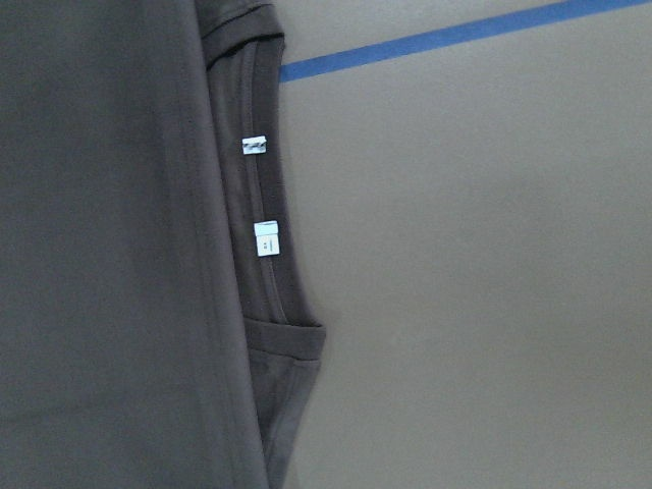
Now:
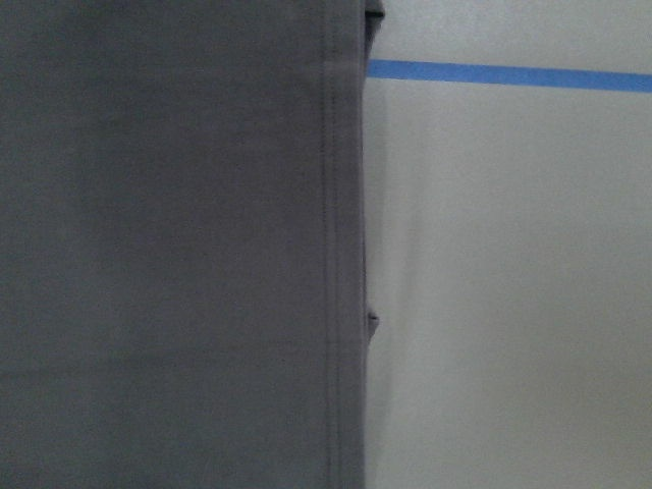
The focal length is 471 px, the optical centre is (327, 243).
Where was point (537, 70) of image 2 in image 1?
[452, 25]
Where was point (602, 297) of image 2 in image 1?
[579, 240]
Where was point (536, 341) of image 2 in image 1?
[515, 301]
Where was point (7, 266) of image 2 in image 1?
[7, 319]
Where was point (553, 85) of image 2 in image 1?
[473, 35]
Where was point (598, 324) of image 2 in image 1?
[582, 270]
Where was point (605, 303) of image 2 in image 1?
[584, 245]
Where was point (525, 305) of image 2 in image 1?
[494, 264]
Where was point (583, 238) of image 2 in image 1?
[542, 182]
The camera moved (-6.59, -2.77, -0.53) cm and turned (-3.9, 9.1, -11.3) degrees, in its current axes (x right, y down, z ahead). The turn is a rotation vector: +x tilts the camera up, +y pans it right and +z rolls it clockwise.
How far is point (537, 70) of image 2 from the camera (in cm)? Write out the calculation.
Same point in image 1: (452, 25)
Lens distortion: small
Corrected for the turn = (452, 25) rotated by (3.9, -9.1, 11.3) degrees = (420, 15)
Disparity in x = 420 - 537 = -117 px
Pixels from centre = 420 - 327 = 93 px
Depth = (focal length * move right - pixels from centre * move ahead) / disparity = (471 * (-6.59) - 93 * (-0.53)) / (-117) = (-3103.89 - (-49.29)) / (-117) = -3054.6 / (-117) = 26.1 cm
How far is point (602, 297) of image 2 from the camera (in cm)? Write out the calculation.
Same point in image 1: (579, 240)
Lens distortion: small
Corrected for the turn = (579, 240) rotated by (3.9, -9.1, 11.3) degrees = (489, 248)
Disparity in x = 489 - 602 = -113 px
Pixels from centre = 489 - 327 = 162 px
Depth = (focal length * move right - pixels from centre * move ahead) / disparity = (471 * (-6.59) - 162 * (-0.53)) / (-113) = (-3103.89 - (-85.86)) / (-113) = -3018.03 / (-113) = 26.7 cm
